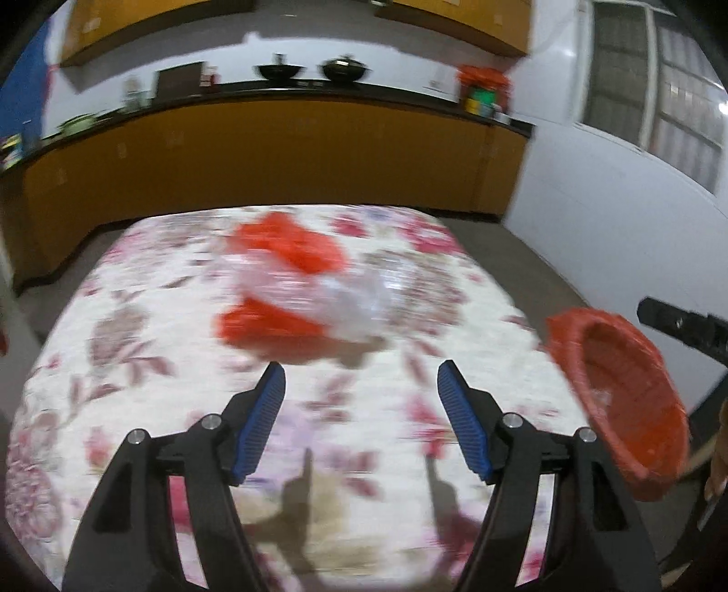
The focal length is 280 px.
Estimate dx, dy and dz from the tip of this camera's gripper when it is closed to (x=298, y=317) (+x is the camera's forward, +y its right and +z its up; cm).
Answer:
(5.7, -4.3, 2.1)

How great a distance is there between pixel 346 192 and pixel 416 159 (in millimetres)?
473

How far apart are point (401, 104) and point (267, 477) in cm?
167.7

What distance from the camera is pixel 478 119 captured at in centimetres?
139.6

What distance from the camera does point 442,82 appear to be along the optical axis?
1629 millimetres

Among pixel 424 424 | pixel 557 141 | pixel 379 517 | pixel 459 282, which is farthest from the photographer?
pixel 557 141

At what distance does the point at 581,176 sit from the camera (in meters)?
1.17

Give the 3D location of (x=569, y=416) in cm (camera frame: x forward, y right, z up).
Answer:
(17.5, 17.8, -10.2)

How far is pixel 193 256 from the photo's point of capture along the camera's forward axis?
0.973ft

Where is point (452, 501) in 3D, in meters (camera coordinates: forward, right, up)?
(0.130, 0.054, -0.123)

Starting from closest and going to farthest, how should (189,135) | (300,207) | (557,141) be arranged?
(300,207), (189,135), (557,141)

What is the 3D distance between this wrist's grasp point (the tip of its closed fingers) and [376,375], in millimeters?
78

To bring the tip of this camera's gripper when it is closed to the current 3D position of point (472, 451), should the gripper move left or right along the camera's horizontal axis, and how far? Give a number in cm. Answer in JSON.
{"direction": "right", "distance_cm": 3.4}

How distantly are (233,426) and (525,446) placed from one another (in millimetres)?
86

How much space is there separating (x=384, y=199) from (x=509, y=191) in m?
0.98

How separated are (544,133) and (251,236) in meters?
2.07

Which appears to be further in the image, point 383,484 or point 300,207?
point 300,207

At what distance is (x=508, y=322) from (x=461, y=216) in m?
1.87

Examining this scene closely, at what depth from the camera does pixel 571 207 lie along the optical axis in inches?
51.58

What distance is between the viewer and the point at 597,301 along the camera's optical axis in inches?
46.81

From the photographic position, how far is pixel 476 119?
54.84 inches

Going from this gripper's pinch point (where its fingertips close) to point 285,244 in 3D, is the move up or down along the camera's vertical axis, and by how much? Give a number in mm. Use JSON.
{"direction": "up", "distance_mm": 78}

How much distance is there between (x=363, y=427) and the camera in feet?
0.56

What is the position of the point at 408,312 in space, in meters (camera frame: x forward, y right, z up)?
(0.265, 0.044, -0.014)

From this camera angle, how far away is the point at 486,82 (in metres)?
1.46

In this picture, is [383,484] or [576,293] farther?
[576,293]

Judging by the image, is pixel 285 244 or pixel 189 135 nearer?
pixel 285 244
